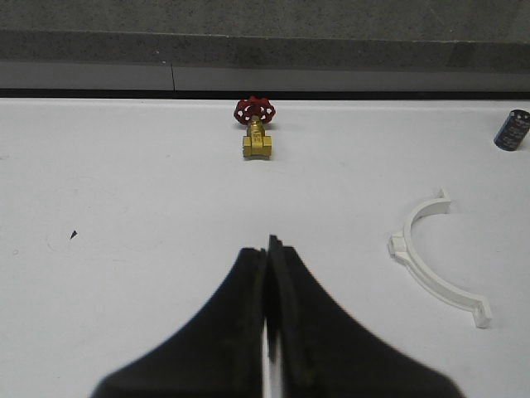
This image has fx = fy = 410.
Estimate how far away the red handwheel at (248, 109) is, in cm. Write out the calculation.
Real size: about 5.0 cm
Endpoints: (234, 111), (273, 108)
Size in pixels = sqrt((273 - 234)^2 + (111 - 108)^2) = 39 px
Distance from the camera = focal length * real size / size in pixels = 410 * 5.0 / 39 = 52.6 cm
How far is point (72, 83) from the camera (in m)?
0.556
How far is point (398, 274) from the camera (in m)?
0.390
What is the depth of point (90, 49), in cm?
51.1
